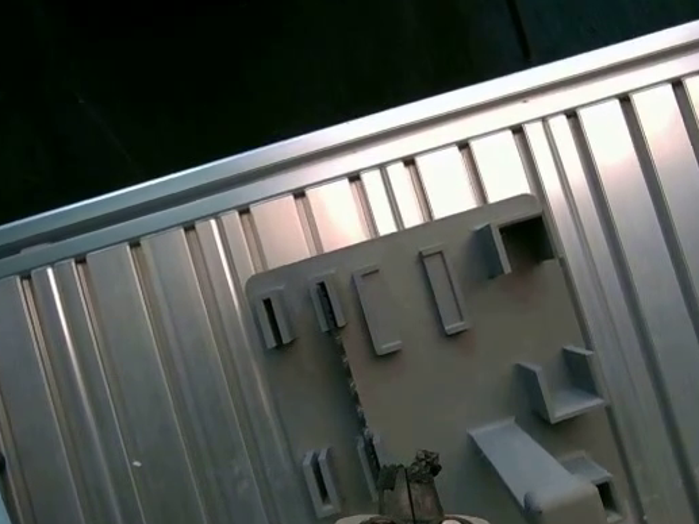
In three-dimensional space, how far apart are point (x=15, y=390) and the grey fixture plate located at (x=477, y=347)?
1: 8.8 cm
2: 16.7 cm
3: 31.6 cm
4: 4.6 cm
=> 3
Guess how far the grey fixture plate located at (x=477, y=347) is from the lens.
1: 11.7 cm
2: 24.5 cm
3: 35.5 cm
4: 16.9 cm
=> 3
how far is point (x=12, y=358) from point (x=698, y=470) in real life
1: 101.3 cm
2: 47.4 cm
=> 2
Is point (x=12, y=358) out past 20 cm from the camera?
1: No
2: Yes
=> 2
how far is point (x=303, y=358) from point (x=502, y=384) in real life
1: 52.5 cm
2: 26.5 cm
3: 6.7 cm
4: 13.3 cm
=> 4
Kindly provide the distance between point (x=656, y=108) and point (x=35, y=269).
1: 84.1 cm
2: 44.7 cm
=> 2
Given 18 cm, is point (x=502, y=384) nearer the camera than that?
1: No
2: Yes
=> 1
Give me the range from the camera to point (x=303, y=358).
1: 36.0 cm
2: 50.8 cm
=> 1
